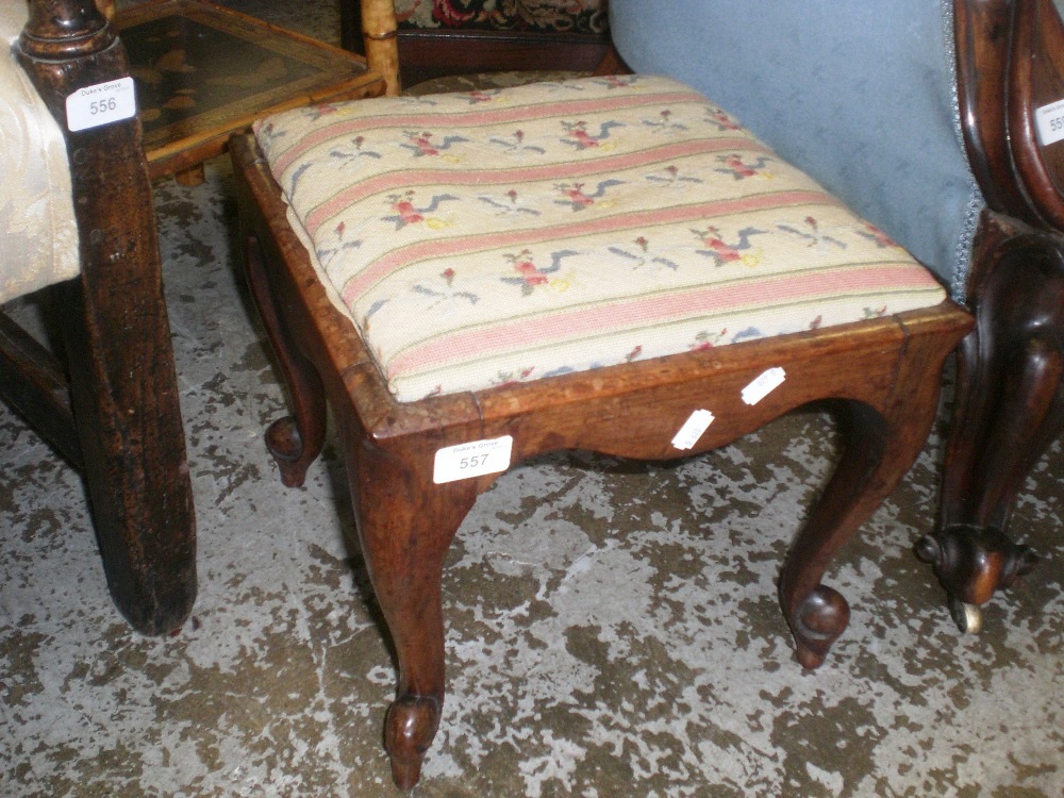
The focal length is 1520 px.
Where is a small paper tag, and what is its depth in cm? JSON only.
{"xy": [472, 460], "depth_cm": 93.1}
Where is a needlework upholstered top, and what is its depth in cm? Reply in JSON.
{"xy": [569, 230], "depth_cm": 102.1}
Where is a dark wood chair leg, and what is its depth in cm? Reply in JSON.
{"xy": [408, 581], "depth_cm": 98.3}
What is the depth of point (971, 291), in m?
1.152
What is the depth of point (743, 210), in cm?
105.2
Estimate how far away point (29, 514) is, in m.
1.344
